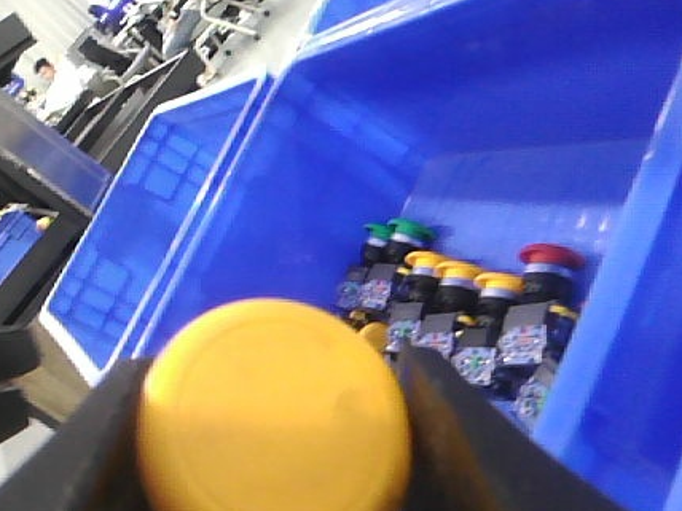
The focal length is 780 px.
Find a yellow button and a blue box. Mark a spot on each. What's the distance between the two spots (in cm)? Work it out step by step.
Yellow button: pixel (274, 438), depth ≈ 10.2 cm
Blue box: pixel (161, 183), depth ≈ 107.6 cm
Offset in the image plane ≈ 14.7 cm
Depth offset = 107.6 - 10.2 = 97.4 cm
Straight-line distance = √(offset in the image plane² + depth offset²) = √(14.7² + 97.4²) = 98.5 cm
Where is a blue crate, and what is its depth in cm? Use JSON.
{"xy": [569, 91], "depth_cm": 48.6}
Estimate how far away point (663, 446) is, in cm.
24.7
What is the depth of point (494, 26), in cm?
45.7
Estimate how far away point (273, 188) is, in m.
0.65
